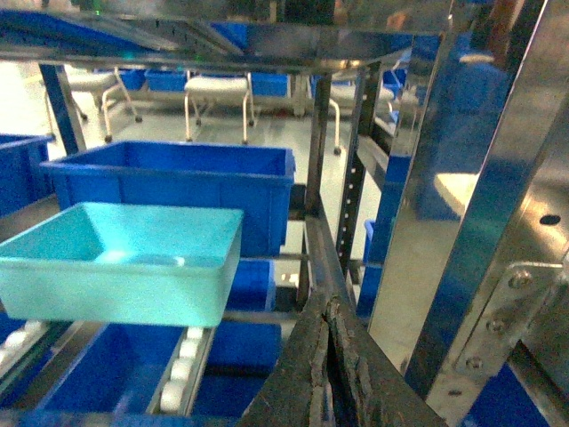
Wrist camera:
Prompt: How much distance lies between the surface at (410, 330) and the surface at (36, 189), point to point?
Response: 42.7 inches

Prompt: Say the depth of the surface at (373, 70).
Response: 32.5 inches

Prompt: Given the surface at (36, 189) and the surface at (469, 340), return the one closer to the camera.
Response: the surface at (469, 340)

